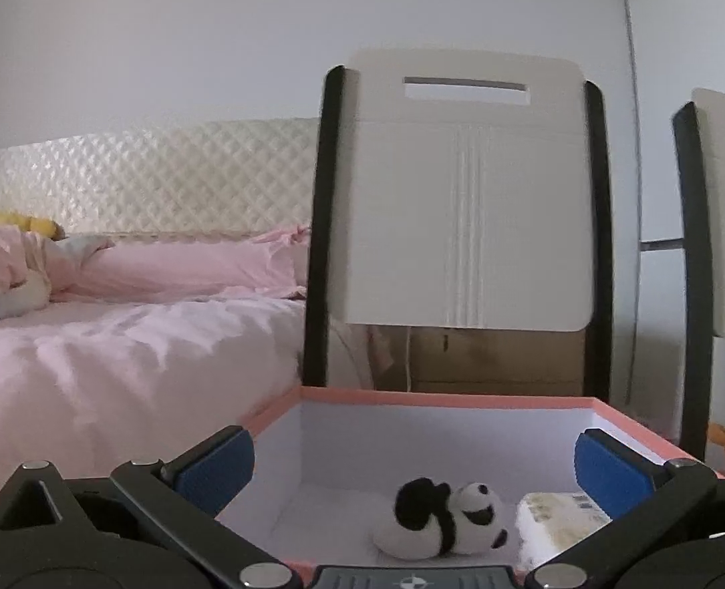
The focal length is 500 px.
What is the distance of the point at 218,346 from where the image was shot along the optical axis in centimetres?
41.4

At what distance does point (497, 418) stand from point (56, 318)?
60.8cm

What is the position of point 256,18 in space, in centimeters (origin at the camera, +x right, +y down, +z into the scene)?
(-35.9, -88.3, 141.1)

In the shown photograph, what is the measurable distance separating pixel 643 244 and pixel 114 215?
1.558 meters

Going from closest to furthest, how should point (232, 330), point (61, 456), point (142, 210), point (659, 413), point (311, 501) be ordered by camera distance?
1. point (61, 456)
2. point (311, 501)
3. point (232, 330)
4. point (659, 413)
5. point (142, 210)

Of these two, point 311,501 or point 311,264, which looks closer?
point 311,501

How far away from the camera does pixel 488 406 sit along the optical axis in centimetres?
46.4

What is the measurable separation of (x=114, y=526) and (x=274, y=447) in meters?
0.325

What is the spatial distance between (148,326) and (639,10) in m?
1.608

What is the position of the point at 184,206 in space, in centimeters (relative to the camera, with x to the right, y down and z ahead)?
(-50.0, -24.7, 132.3)

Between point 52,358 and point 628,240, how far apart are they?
1461mm

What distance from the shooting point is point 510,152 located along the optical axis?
0.531 m

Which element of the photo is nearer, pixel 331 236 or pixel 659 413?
pixel 331 236

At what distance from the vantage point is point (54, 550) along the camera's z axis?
0.195 ft

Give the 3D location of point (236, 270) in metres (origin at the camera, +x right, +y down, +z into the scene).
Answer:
(-0.255, -0.048, 0.990)

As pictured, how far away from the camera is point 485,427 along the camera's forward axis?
0.461 m

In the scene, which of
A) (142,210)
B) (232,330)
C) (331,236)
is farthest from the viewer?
(142,210)

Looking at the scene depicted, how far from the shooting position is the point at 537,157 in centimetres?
52.7

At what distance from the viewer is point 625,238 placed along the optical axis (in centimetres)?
133.3

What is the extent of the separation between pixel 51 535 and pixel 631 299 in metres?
1.535

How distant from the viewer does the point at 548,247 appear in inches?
20.42

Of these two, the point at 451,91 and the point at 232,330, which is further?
the point at 451,91

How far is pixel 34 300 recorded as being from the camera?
729mm
